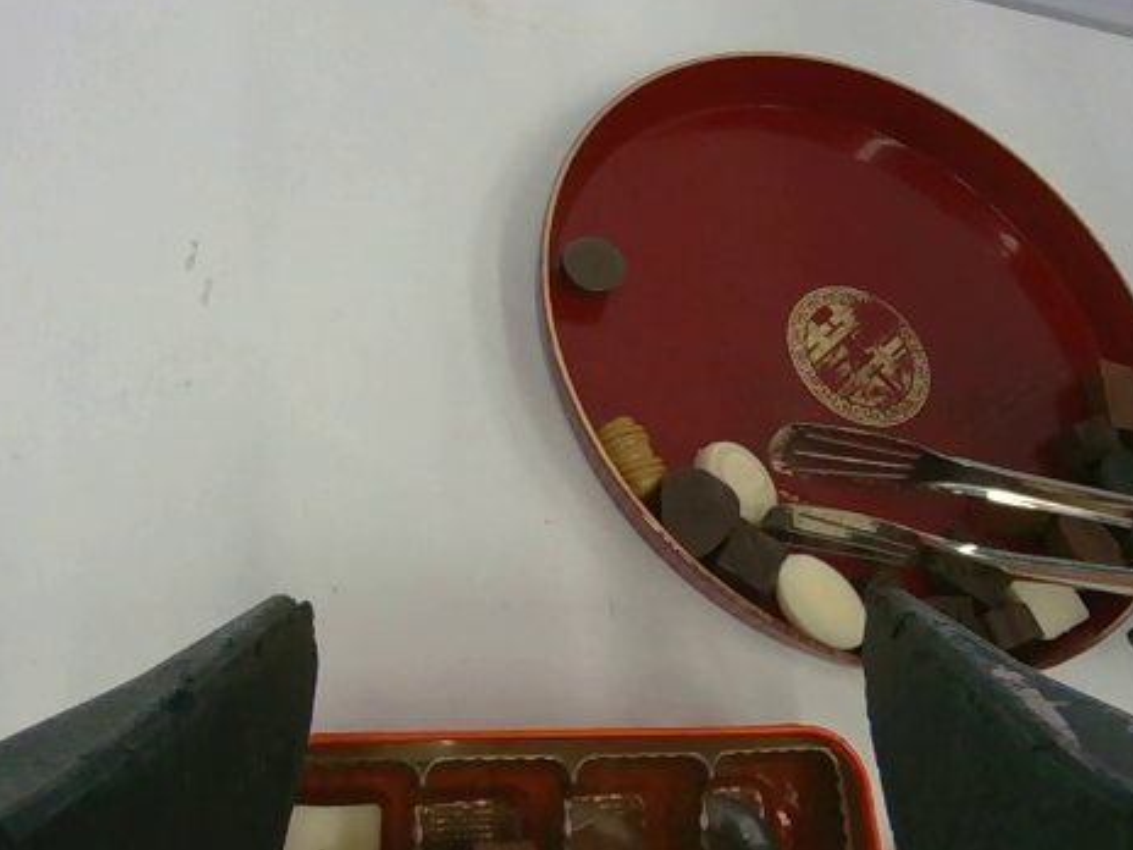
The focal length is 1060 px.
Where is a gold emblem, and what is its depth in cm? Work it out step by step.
Location: (860, 357)
Opposite edges: (801, 299), (915, 413)
Apparent size = √((915 − 801)² + (413 − 299)²) = 161 px
Physical size ≈ 7.0 cm
Distance from the camera = focal length × physical size ÷ apparent size = 1060 × 7.0 ÷ 161 = 46.1 cm
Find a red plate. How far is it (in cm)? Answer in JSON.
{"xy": [816, 216], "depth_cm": 48.8}
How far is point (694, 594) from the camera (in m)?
0.390
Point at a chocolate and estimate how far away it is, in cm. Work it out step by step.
Location: (702, 509)
Opposite edges: (666, 476), (726, 537)
Apparent size = √((726 − 666)² + (537 − 476)²) = 86 px
Physical size ≈ 3.1 cm
Distance from the camera = focal length × physical size ÷ apparent size = 1060 × 3.1 ÷ 86 = 38.2 cm
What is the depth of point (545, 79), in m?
0.475
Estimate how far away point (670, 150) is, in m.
0.470
